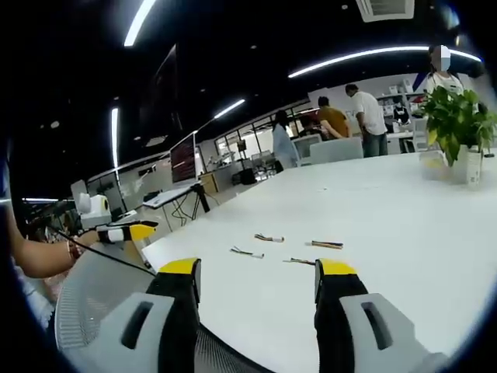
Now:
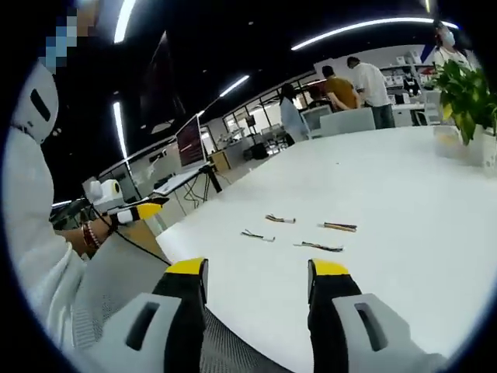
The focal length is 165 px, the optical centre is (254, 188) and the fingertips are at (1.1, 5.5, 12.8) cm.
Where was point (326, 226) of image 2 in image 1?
[314, 244]
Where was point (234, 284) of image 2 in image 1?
[222, 297]
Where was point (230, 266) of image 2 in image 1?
[218, 279]
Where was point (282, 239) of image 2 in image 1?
[270, 256]
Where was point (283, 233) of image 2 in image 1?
[272, 251]
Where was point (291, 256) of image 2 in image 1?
[280, 271]
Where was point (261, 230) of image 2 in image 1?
[249, 247]
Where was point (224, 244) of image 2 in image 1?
[213, 259]
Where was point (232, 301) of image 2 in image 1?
[221, 312]
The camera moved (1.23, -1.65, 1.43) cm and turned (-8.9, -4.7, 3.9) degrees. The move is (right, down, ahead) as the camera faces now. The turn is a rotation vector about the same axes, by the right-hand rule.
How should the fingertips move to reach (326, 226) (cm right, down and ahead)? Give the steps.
Match in image 1: (314, 244)
Lens distortion: too large to triangulate
Estimated depth ≈ 29.3 cm
Right of the camera ≈ 14.0 cm
Down from the camera ≈ 7.3 cm
From the fingertips = (right, down, depth) - fingertips = (14.0, 7.3, 29.3) - (1.1, 5.5, 12.8) = (12.9, 1.8, 16.5) cm
Between the fingers? no
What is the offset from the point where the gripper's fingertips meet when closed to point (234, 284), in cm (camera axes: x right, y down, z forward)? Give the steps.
Match in image 1: (222, 297)
Lens distortion: too large to triangulate
Estimated depth ≈ 24.5 cm
Right of the camera ≈ -3.5 cm
Down from the camera ≈ 16.4 cm
From the fingertips = (right, down, depth) - fingertips = (-3.5, 16.4, 24.5) - (1.1, 5.5, 12.8) = (-4.6, 10.9, 11.7) cm
Between the fingers? no
